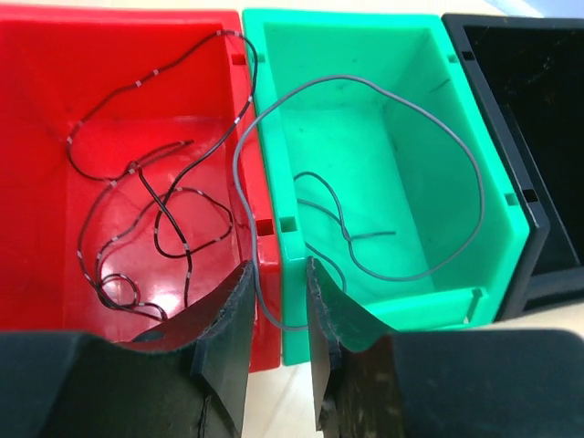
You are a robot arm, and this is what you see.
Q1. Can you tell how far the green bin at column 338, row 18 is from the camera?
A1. I'd say 19.3 cm.

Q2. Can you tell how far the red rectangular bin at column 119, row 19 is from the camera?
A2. I'd say 16.7 cm.

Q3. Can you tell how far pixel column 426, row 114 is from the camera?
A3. I'd say 20.6 cm.

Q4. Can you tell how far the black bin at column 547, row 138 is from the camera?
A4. I'd say 26.5 cm.

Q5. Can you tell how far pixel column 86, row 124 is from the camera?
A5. I'd say 22.3 cm.

